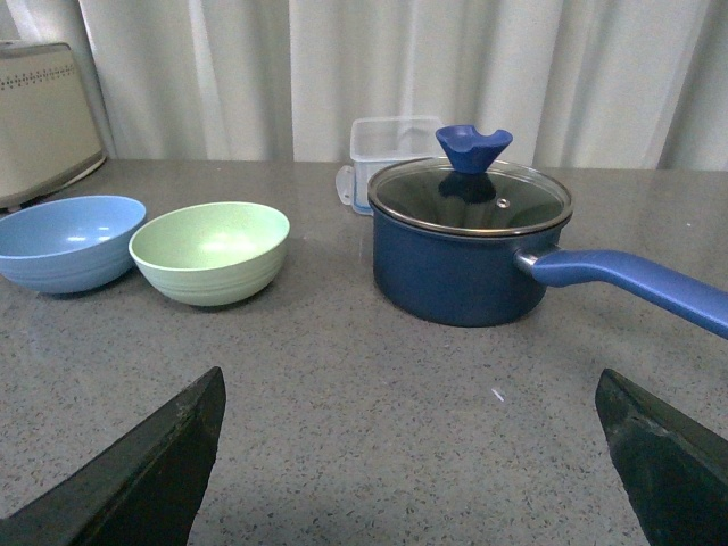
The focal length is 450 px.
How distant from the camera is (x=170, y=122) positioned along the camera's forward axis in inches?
29.66

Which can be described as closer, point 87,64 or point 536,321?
point 536,321

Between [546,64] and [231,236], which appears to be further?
[546,64]

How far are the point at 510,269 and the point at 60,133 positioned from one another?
0.65m

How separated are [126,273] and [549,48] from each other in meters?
0.62

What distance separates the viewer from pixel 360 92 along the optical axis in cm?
71.2

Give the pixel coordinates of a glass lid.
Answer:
[471,197]

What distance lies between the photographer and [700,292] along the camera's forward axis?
9.25 inches

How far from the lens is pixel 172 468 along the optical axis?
77 mm

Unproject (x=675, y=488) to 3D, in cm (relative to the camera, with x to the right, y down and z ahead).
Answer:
(5.4, 3.7, 7.8)

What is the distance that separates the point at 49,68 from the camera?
0.61 meters

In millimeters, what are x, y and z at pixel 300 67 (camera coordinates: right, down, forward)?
(-96, -318, 679)

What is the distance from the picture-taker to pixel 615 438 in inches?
3.66

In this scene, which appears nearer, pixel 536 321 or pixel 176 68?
pixel 536 321

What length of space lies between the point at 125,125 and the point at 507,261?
68.9 cm

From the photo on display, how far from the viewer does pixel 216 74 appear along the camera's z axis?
0.68m

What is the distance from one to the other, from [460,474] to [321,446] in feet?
0.26

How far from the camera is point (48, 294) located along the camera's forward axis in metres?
0.41
